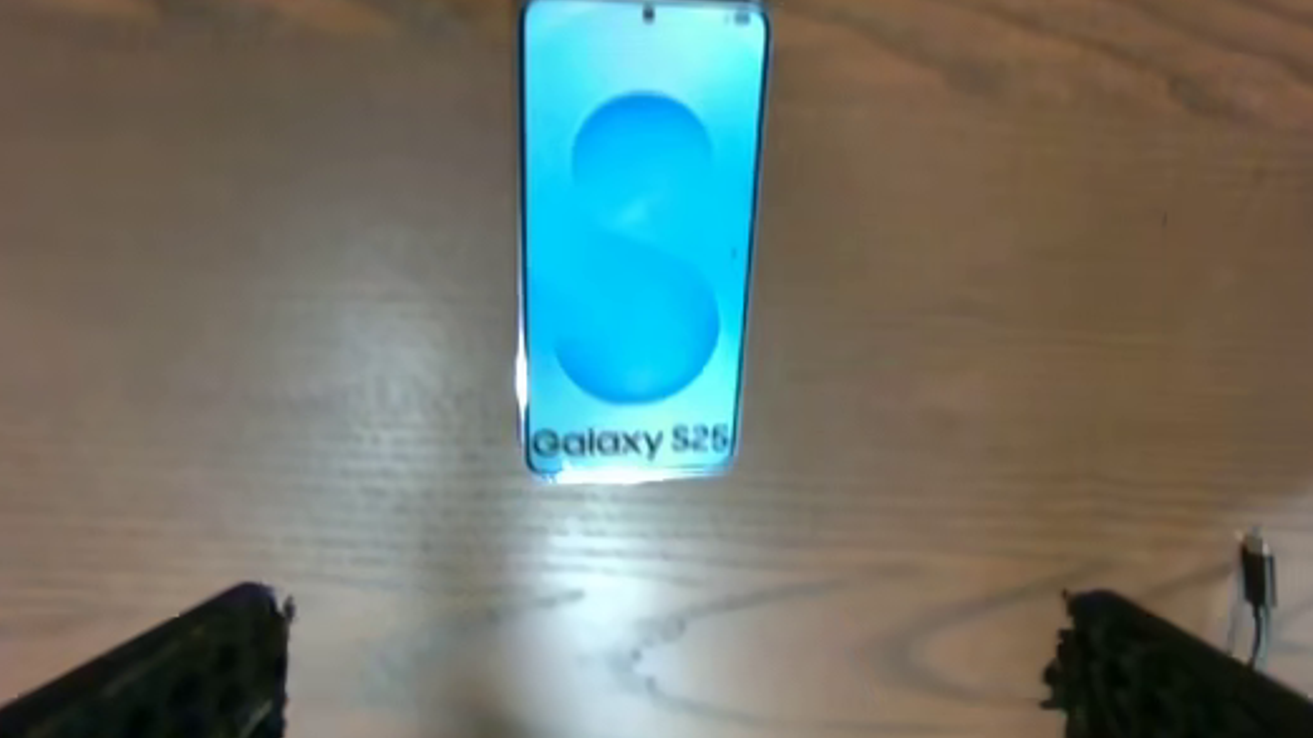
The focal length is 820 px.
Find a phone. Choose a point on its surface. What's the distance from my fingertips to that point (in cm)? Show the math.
Where the fingertips would meet: pixel (660, 636), depth ≈ 9.5 cm
Phone: pixel (643, 56), depth ≈ 22.2 cm
Forward = object depth − fingertip depth = 22.2 − 9.5 = 12.7 cm
Right of the fingertips ≈ -0.6 cm
Down from the fingertips ≈ -11.2 cm
Distance = √(forward² + right² + down²) = √(12.7² + (-0.6)² + (-11.2)²) = 16.9 cm
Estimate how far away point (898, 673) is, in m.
0.339
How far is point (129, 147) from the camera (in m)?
0.213
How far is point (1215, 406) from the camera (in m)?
0.321
